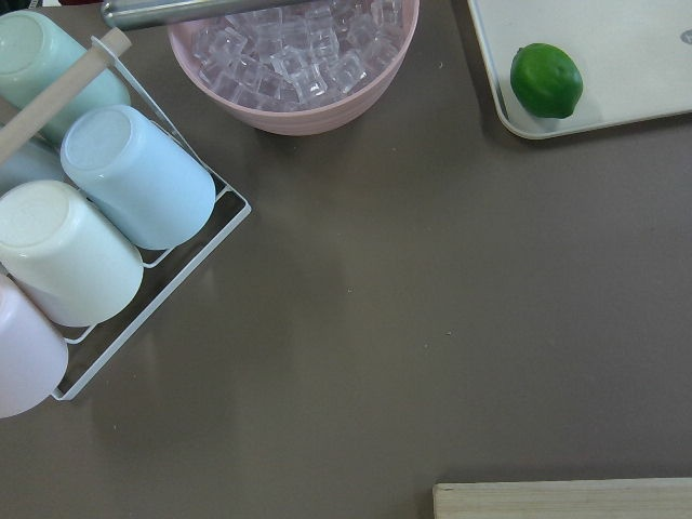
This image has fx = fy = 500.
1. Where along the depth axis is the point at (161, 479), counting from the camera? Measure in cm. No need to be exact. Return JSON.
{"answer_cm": 41}
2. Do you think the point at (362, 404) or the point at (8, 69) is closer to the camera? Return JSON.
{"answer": "point at (8, 69)"}
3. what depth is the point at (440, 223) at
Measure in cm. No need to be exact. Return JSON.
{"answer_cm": 44}
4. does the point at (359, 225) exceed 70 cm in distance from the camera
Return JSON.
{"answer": false}
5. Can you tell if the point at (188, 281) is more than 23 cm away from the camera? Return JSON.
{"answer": true}
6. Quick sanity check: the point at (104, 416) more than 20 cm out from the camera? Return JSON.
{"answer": true}
